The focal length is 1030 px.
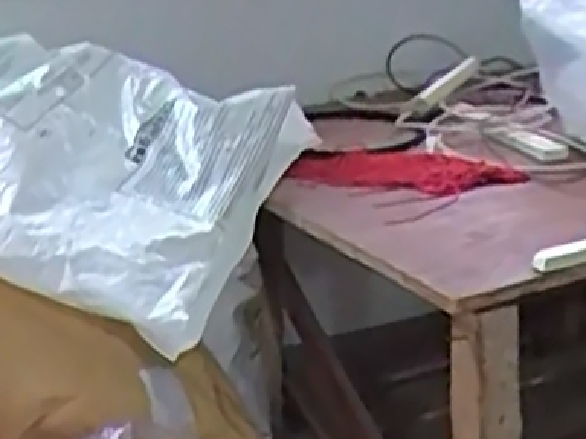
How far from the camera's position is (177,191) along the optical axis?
4.345 ft

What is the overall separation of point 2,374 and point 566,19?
96.8 cm

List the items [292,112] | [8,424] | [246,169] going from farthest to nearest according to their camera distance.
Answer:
[292,112] > [246,169] > [8,424]

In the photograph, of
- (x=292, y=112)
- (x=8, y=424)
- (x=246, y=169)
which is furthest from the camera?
(x=292, y=112)

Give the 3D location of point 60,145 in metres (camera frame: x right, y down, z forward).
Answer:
(-0.297, -0.095, 1.305)

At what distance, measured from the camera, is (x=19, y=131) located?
1.282m

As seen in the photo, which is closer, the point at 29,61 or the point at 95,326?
the point at 95,326

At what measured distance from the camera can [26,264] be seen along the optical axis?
117.0 cm

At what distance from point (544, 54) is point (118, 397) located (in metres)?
0.929

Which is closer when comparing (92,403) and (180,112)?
(92,403)

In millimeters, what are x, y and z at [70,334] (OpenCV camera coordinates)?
(-273, 142, 1257)

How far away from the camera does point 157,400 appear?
4.313ft

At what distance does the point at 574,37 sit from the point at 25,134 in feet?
2.816

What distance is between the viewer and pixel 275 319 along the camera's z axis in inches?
73.05

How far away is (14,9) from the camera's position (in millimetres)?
1681

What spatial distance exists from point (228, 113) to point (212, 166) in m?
0.093

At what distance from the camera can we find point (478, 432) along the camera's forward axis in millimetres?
1234

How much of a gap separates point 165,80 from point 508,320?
597 millimetres

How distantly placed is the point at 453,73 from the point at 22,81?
0.979 metres

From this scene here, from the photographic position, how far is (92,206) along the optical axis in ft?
4.018

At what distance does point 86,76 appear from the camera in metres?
1.397

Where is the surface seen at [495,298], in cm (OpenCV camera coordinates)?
(20.6, 8.0, 107.4)

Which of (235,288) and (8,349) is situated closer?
(8,349)
